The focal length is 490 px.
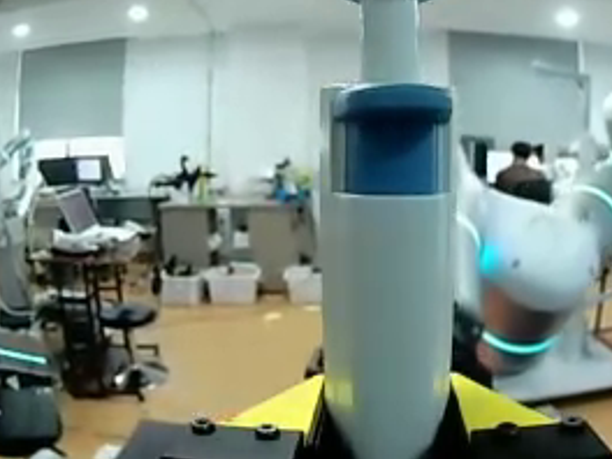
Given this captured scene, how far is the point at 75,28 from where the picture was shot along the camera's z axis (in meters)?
4.602

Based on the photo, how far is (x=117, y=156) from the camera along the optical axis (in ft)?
17.811

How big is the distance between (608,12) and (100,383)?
505.9 centimetres

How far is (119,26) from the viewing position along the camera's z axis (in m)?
4.714

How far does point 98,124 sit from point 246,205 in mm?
2655

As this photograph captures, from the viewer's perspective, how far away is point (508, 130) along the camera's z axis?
5229 millimetres

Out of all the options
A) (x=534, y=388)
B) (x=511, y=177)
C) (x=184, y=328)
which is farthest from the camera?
(x=511, y=177)

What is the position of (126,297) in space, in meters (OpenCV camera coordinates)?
(-1.428, 0.547, 3.697)

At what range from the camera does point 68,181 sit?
17.408ft

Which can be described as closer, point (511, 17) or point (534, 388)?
point (534, 388)

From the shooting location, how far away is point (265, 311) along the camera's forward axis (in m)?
3.616

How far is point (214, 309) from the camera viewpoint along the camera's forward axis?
12.019 ft

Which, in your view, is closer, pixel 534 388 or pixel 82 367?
pixel 534 388

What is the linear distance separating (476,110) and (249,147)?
2.578 meters

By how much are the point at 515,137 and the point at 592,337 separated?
334.0 cm

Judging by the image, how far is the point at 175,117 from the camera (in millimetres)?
5321

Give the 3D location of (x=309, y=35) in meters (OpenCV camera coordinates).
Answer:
(-0.004, -2.097, 5.084)

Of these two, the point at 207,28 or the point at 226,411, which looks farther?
the point at 207,28

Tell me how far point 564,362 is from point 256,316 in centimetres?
210.2

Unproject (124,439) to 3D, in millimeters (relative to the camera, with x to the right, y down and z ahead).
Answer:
(-824, 918, 1931)

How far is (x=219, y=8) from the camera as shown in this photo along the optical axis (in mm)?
4315

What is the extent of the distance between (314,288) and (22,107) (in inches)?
178.17

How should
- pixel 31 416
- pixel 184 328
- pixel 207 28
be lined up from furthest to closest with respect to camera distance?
pixel 207 28 → pixel 184 328 → pixel 31 416
